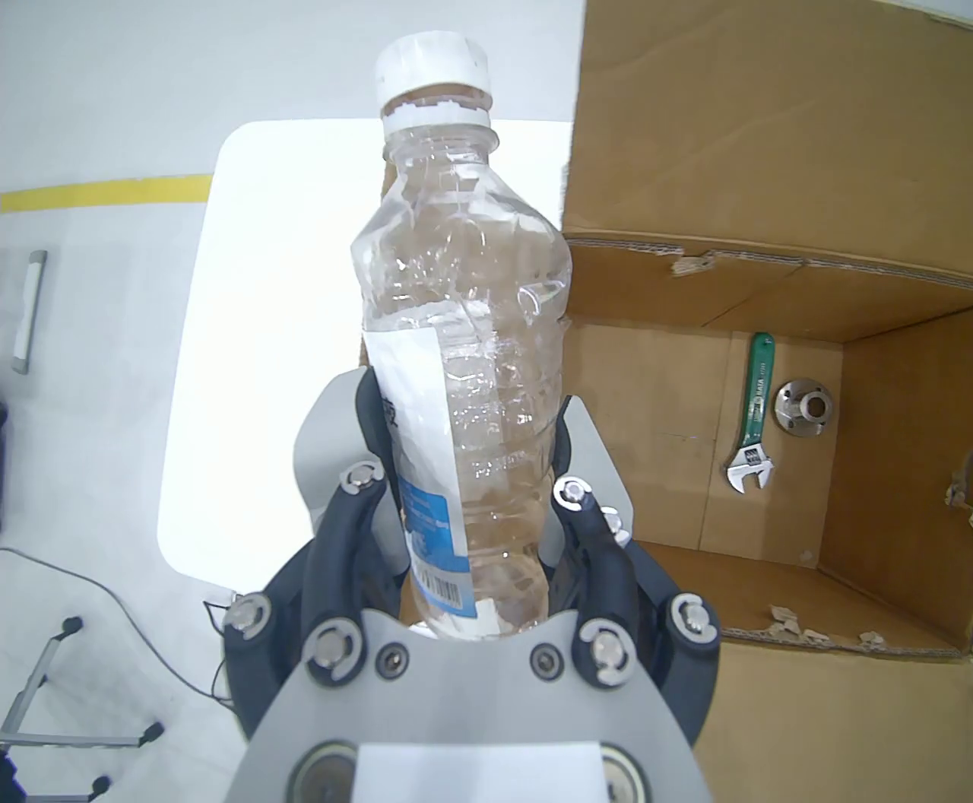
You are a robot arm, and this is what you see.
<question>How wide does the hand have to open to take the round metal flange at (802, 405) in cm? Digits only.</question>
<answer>5.4</answer>
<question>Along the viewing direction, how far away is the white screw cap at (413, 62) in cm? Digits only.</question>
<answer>8.8</answer>
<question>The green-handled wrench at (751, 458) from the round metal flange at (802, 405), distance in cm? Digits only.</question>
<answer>6.9</answer>
